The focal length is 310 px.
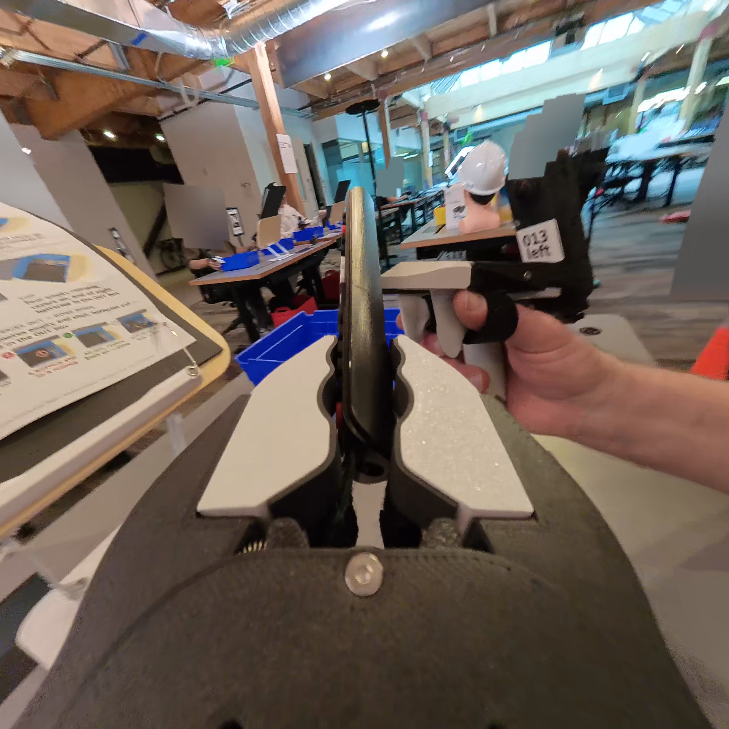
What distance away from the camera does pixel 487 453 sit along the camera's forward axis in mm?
74

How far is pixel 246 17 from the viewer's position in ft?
10.102

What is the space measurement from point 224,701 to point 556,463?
0.074 meters

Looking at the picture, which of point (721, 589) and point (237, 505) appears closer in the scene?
point (237, 505)

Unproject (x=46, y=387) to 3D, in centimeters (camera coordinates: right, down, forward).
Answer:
(-26.6, 1.9, 25.5)

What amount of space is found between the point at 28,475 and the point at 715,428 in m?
0.466

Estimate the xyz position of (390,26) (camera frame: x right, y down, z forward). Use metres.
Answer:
(0.274, -3.556, 3.221)

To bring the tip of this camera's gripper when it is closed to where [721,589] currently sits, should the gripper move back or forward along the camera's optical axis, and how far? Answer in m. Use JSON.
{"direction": "forward", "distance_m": 0.083}

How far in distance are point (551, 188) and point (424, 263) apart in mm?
121

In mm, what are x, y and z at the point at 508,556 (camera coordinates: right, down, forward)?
(26, 34, 55)

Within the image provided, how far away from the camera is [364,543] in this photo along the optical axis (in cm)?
30.9

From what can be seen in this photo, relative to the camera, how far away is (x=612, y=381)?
8.09 inches

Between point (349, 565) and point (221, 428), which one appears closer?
point (349, 565)

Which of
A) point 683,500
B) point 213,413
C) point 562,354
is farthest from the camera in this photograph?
point 213,413

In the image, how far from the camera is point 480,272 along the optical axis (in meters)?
0.178

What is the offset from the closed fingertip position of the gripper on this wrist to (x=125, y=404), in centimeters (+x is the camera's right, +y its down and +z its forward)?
(-22.0, 4.7, 13.8)

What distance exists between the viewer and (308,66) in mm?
3702

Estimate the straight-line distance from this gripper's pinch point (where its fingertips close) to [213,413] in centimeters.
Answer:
53.3

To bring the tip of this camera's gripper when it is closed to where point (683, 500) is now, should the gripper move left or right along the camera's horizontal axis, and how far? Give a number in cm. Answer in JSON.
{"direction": "right", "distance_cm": 29.7}

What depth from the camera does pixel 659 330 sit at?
1.888 m

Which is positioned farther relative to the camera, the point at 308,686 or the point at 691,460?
the point at 691,460

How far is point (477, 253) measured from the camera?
67.08 inches

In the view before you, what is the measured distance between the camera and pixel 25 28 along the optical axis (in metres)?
2.995

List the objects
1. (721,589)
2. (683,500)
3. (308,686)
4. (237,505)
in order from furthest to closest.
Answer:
(683,500) → (721,589) → (237,505) → (308,686)

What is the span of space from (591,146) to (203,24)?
4496 millimetres

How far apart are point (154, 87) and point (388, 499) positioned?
6455mm

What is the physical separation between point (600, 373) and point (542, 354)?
1.68 inches
